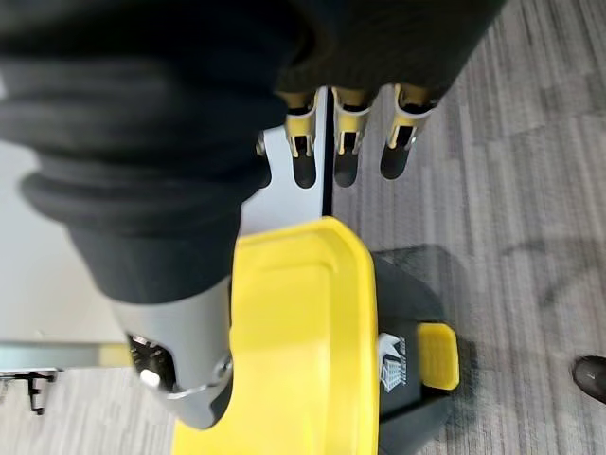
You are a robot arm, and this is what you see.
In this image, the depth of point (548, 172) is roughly 22.1 inches.
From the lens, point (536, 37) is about 24.5 inches away.
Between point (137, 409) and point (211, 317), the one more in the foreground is point (211, 317).
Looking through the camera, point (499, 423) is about 20.4 inches away.
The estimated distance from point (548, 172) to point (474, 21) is 26.8 inches.
